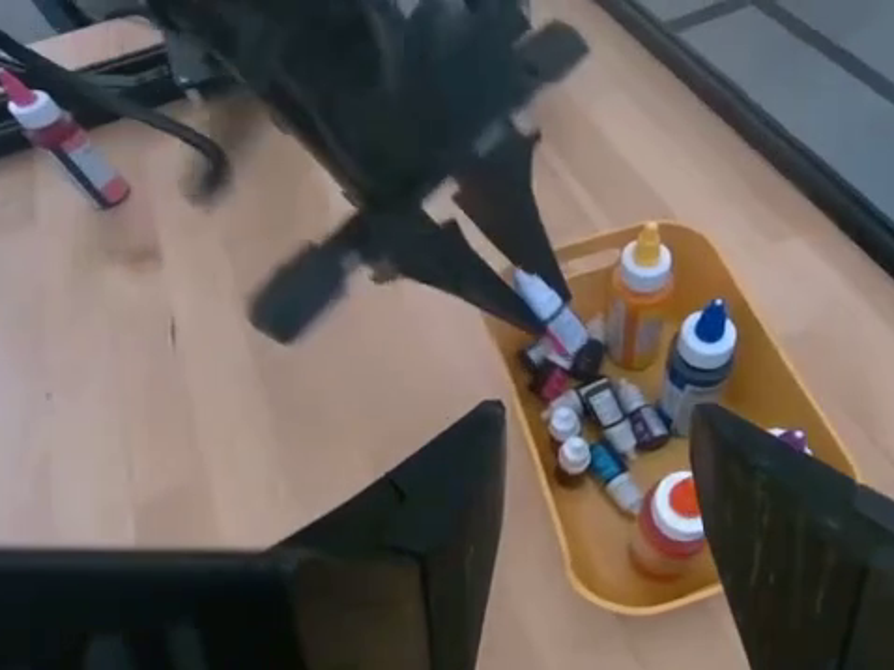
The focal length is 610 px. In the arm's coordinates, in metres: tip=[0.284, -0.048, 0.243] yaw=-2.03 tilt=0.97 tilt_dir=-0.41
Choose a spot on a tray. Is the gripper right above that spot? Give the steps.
Tray: at (769, 399)
Going straight down, the gripper lands at: (597, 647)
Offset right in the picture ≈ 0.102 m
Offset up in the picture ≈ 0.115 m
Picture right, in the arm's axes = (cos(yaw), sin(yaw)) = (cos(-2.03), sin(-2.03)) = (-0.443, -0.896)
Picture up, in the arm's axes = (-sin(yaw), cos(yaw)) = (0.896, -0.443)
Move = offset right × picture right + offset up × picture up = 0.102 × (-0.443, -0.896) + 0.115 × (0.896, -0.443) = (0.058, -0.142) m
Goal = tip + move = (0.284, -0.048) + (0.058, -0.142) = (0.342, -0.190) m
Length of the move = √(0.058² + (-0.142)²) = 0.153 m
Lined up (within 0.02 m)? 0.153 ≥ 0.02, so no
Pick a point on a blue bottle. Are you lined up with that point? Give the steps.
Blue bottle: at (707, 339)
Going straight down, the gripper lands at: (597, 647)
Offset right in the picture ≈ 0.062 m
Offset up in the picture ≈ 0.122 m
Picture right, in the arm's axes = (cos(yaw), sin(yaw)) = (cos(-2.03), sin(-2.03)) = (-0.443, -0.896)
Picture up, in the arm's axes = (-sin(yaw), cos(yaw)) = (0.896, -0.443)
Move = offset right × picture right + offset up × picture up = 0.062 × (-0.443, -0.896) + 0.122 × (0.896, -0.443) = (0.082, -0.110) m
Goal = tip + move = (0.284, -0.048) + (0.082, -0.110) = (0.366, -0.158) m
Length of the move = √(0.082² + (-0.110)²) = 0.137 m
Lined up (within 0.02 m)? 0.137 ≥ 0.02, so no
